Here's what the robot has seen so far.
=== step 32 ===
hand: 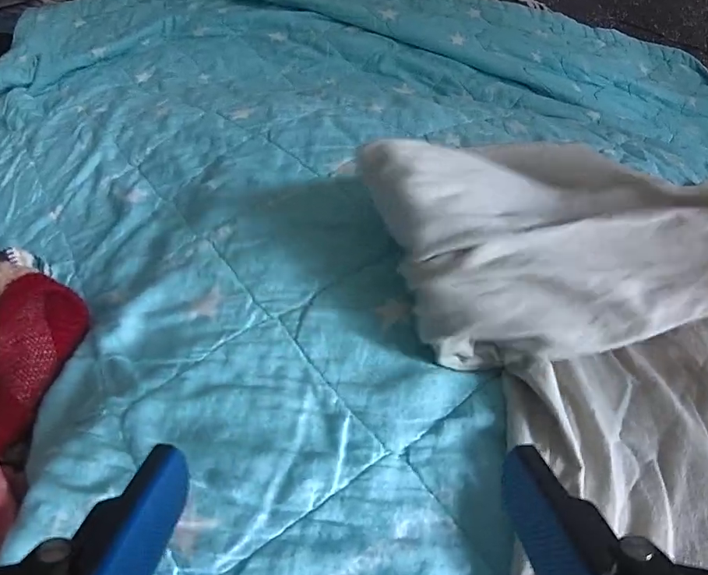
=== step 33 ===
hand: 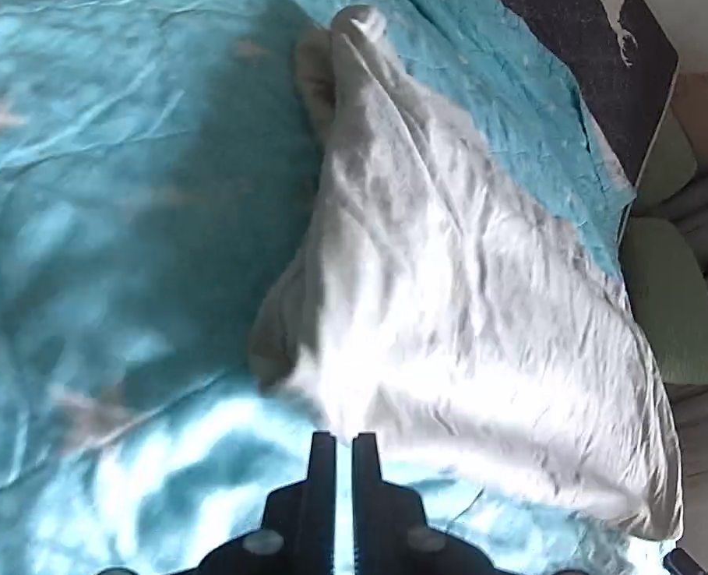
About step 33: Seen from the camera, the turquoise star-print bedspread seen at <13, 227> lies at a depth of 11.6 cm.
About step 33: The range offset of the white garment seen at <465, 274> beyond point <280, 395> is 7.9 cm.
